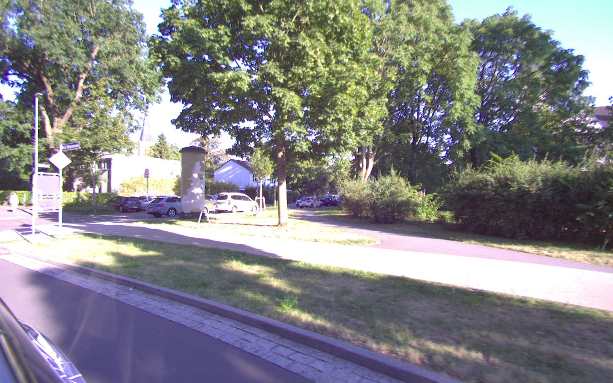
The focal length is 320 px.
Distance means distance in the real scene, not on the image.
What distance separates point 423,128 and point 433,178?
7.17 meters

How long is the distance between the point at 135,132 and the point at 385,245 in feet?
125

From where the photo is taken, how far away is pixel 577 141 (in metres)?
37.1

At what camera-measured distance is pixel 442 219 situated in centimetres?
1381

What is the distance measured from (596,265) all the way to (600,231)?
2.67m

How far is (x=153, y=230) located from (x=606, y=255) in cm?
1446

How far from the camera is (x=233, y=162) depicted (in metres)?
60.0

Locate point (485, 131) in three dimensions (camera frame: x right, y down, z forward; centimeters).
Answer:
(1552, -479, 2690)

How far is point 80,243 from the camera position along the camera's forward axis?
33.8 ft

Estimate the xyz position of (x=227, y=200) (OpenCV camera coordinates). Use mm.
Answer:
(-6454, 892, 27501)

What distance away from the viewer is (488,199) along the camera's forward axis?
11.0m

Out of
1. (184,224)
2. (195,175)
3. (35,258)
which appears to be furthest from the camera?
(195,175)

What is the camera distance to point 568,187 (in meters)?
9.37

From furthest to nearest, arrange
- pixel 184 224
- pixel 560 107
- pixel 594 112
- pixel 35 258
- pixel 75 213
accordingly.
pixel 594 112 > pixel 560 107 > pixel 75 213 > pixel 184 224 > pixel 35 258

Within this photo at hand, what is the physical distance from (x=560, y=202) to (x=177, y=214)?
70.0 feet

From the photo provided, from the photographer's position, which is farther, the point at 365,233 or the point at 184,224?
the point at 184,224

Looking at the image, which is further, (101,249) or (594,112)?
(594,112)

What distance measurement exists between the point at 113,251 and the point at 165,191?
1273 inches

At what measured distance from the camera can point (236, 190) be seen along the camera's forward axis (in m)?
49.3

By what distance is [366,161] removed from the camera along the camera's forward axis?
31.1 meters

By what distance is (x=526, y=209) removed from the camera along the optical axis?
9518 mm

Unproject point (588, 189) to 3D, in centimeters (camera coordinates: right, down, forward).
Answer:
(824, -4, 914)

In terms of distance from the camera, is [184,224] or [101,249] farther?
[184,224]
